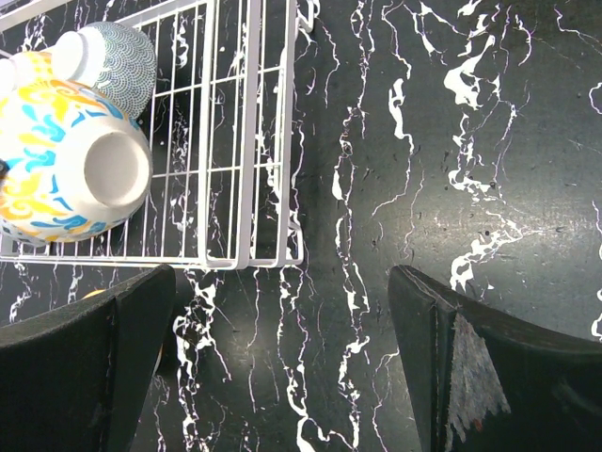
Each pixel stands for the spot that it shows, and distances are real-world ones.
Prompt: Based on this photo, what's the distance between pixel [480, 347] and pixel [341, 426]? No need to be exact.
Response: I get 27 centimeters.

Prompt: How much depth separates pixel [57, 412] from pixel [341, 426]? No need to be exact.
Response: Around 24 centimeters deeper.

Prompt: Depth comparison between pixel [480, 347] and pixel [330, 102]: which is farther?
Response: Pixel [330, 102] is the farther one.

Prompt: Find the distance between pixel [526, 353] and the camera. No need to be exact.
Response: 6 centimeters from the camera.

Prompt: What's the depth to pixel [351, 280]? No need to be exact.
Response: Depth: 32 centimeters.

Prompt: Give the depth of pixel [54, 21] relative to the camera. No need to be exact.
Response: 54 centimeters, roughly.

Prompt: Measure how far pixel [330, 102] and pixel [57, 412] are from each other. No need to be exact.
Response: Approximately 32 centimeters.

